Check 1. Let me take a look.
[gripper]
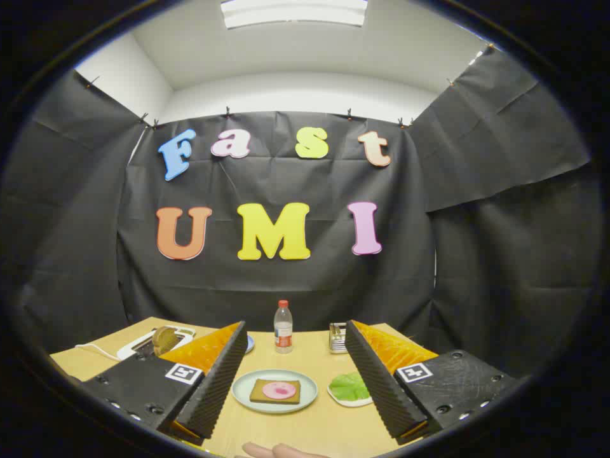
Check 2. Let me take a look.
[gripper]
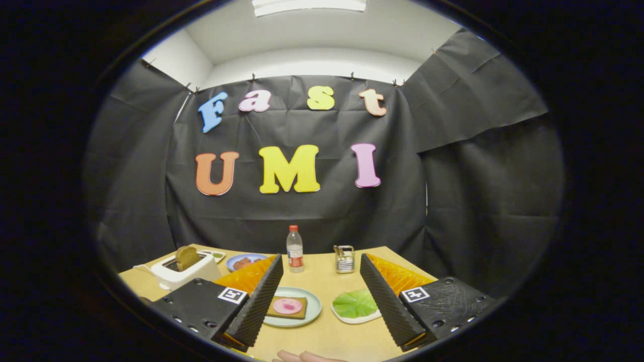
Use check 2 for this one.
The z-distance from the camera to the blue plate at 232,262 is 54.2 cm.
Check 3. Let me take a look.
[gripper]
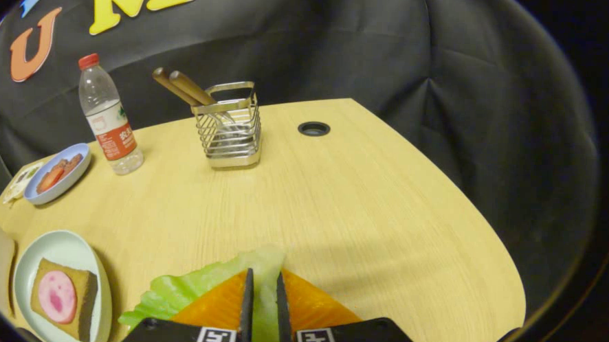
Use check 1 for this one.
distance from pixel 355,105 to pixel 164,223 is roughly 160.4 cm
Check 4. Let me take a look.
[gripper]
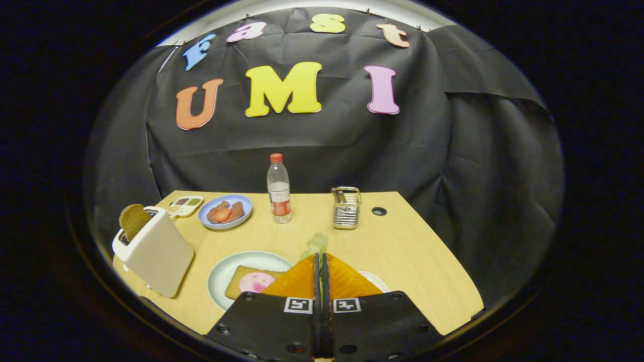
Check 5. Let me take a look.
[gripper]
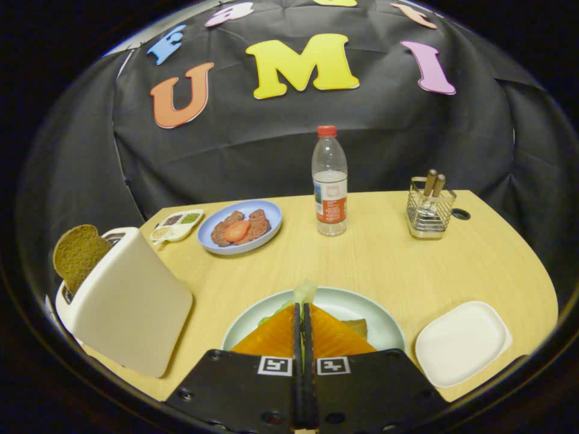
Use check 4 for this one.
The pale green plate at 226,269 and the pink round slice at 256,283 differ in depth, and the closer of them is the pink round slice.
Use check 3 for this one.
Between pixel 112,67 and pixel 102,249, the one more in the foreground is pixel 102,249.
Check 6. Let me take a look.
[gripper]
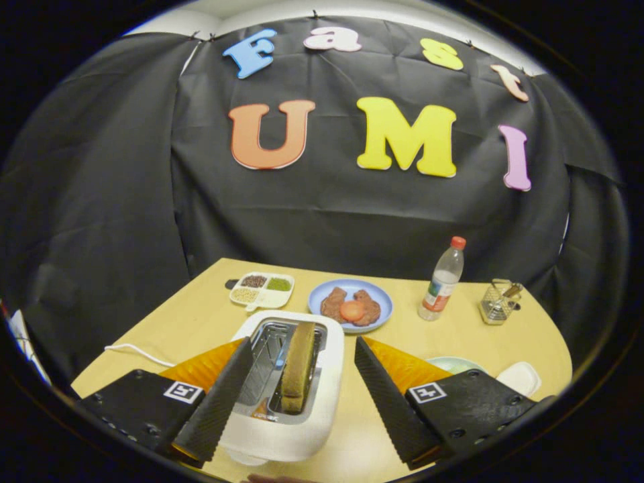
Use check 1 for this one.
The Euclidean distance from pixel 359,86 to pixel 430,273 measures 190.5 cm.
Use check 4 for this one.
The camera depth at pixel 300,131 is 69.1 cm.
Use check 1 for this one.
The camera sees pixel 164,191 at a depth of 92.2 cm.
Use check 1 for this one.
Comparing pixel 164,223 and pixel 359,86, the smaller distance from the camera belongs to pixel 164,223.
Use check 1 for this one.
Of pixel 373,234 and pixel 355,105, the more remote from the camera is pixel 355,105.
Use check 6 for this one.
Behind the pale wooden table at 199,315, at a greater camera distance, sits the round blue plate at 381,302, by 9.0 cm.
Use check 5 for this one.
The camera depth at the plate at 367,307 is 19.1 cm.
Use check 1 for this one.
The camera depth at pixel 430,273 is 97.5 cm.
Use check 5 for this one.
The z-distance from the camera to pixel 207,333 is 21.1 cm.
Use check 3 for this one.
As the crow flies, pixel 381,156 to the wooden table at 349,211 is 13.5 cm.
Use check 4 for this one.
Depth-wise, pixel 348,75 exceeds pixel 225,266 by 33.4 cm.
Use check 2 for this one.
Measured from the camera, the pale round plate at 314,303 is 32.0 cm away.
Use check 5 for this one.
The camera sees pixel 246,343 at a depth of 8.1 cm.
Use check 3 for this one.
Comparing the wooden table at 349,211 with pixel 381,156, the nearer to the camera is the wooden table at 349,211.
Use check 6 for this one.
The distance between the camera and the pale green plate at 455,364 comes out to 27.3 cm.
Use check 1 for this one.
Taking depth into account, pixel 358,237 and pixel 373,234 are 9.3 cm apart.
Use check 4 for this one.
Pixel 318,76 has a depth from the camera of 58.5 cm.
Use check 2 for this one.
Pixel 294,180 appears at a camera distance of 92.7 cm.
